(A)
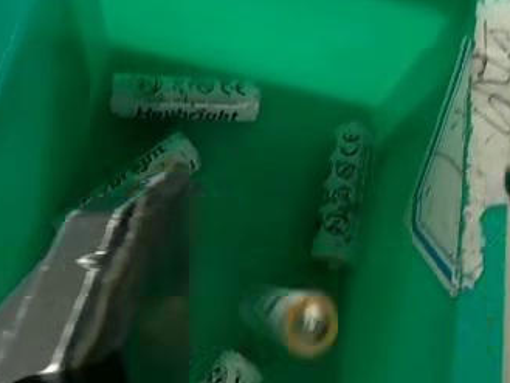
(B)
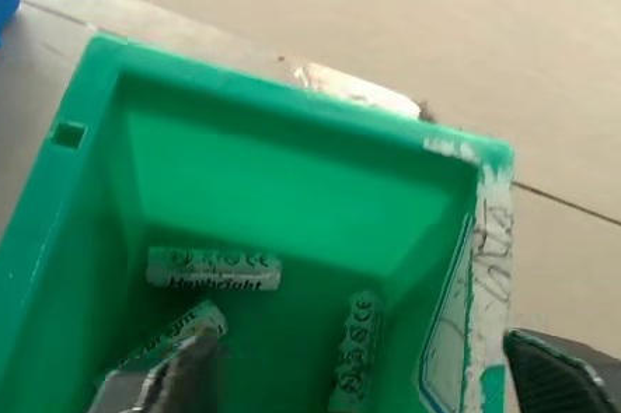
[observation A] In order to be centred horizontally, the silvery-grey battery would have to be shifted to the right.
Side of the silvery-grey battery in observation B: left.
